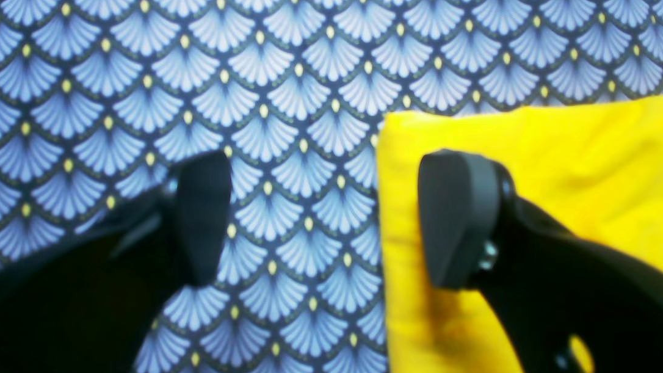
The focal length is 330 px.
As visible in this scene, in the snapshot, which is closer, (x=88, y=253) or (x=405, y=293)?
(x=88, y=253)

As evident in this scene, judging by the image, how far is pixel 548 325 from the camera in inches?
2.68

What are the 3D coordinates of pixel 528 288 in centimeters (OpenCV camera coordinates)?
(4.3, 2.3, 7.3)

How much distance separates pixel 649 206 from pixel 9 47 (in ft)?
1.046

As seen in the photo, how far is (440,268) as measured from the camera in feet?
0.297

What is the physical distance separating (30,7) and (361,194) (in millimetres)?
195

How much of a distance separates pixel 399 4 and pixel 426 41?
2.5 cm

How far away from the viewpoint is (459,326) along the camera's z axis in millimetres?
138

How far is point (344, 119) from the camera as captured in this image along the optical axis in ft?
0.568

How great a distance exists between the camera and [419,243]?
139 mm

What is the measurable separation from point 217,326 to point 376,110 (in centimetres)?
13.5

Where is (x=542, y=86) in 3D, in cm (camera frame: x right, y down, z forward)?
(11.5, -5.4, 18.2)

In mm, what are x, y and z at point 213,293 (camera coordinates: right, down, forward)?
(-58, 53, 161)

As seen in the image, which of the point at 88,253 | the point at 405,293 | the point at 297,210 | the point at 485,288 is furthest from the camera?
the point at 297,210

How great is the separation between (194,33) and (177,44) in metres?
0.010

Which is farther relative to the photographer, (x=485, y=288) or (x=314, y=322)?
(x=314, y=322)

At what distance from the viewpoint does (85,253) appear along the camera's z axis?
0.060 meters

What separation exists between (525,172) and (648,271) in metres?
0.103

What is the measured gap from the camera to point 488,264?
0.082m

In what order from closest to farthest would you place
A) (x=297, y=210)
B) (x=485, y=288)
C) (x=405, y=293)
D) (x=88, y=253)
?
(x=88, y=253)
(x=485, y=288)
(x=405, y=293)
(x=297, y=210)

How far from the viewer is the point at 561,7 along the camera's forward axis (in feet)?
0.615

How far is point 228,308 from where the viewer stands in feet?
0.527

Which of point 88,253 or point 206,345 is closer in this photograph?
point 88,253
